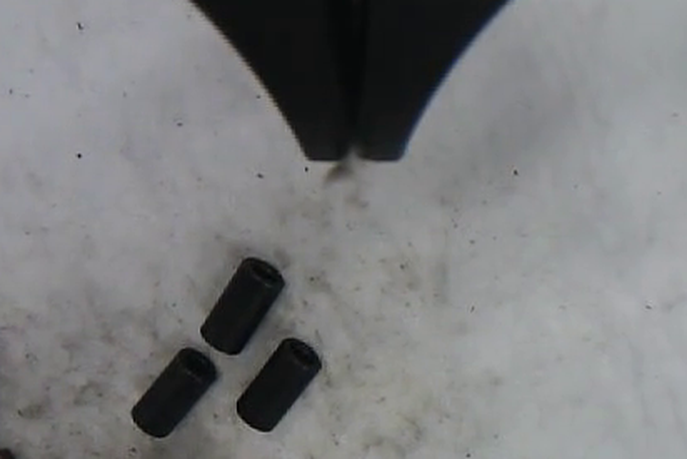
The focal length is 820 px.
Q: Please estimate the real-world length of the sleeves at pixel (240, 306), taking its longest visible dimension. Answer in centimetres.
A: 3.7
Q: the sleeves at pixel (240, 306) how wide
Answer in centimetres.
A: 1.7
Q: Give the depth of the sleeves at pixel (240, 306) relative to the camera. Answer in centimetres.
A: 29.7
